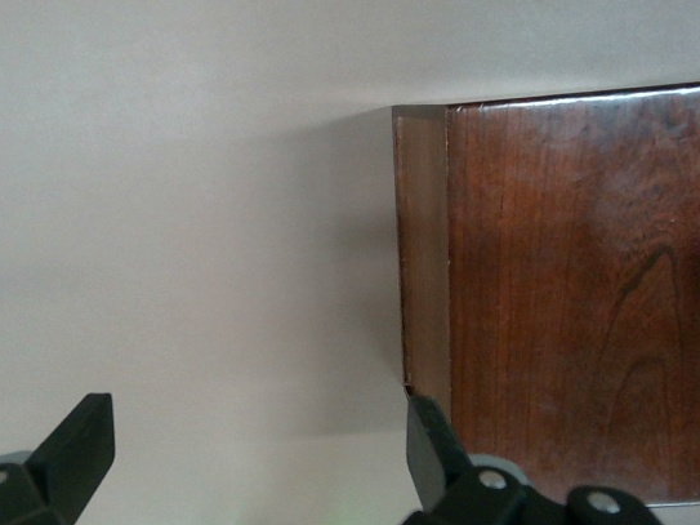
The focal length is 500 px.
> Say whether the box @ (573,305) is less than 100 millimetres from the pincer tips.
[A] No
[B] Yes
A
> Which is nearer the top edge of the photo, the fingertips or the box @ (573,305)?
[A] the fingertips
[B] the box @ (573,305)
B
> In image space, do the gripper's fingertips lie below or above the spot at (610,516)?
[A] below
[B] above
B
